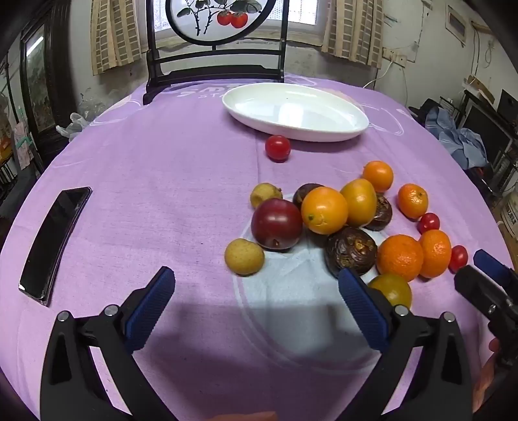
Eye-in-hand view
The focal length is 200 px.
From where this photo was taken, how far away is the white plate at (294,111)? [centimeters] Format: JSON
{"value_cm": 33.0}
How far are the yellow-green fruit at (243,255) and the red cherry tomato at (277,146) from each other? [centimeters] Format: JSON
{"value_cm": 13.7}
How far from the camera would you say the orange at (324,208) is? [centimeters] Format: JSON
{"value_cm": 12.7}
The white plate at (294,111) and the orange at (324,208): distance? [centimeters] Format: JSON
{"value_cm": 27.5}
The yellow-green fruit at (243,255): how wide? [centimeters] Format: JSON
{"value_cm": 2.8}
